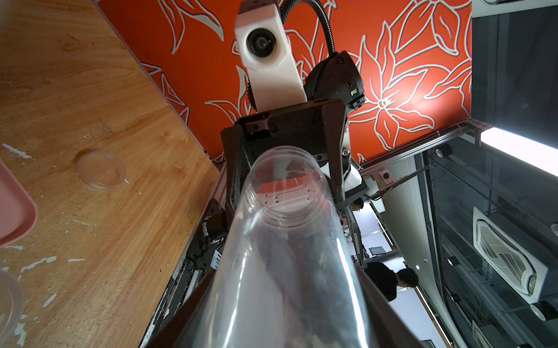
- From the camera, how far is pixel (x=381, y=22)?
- 59.2 cm
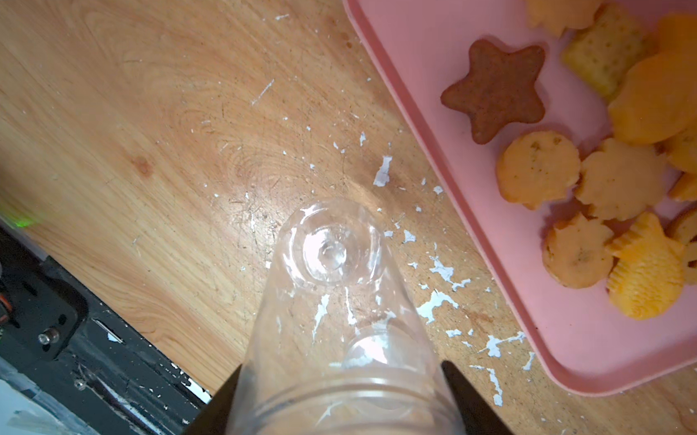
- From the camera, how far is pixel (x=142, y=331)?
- 23.6 cm
